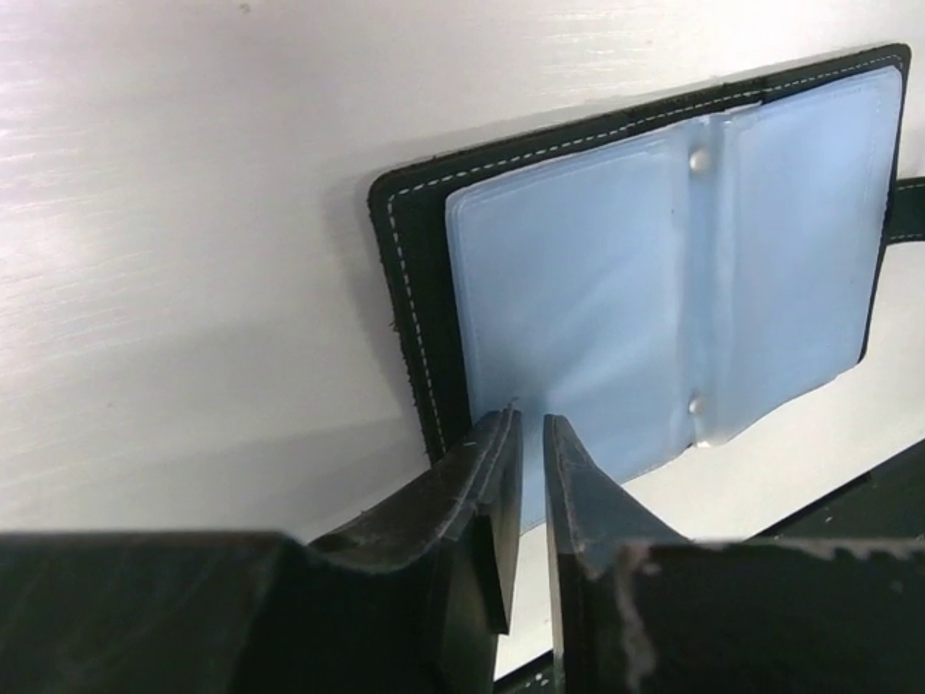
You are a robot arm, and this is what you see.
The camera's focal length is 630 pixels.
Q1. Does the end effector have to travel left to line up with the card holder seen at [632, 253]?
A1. No.

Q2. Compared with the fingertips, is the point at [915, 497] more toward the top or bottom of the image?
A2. Bottom.

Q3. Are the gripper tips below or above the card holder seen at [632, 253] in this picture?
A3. Below.

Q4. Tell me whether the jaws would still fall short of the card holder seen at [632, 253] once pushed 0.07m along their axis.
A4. No.

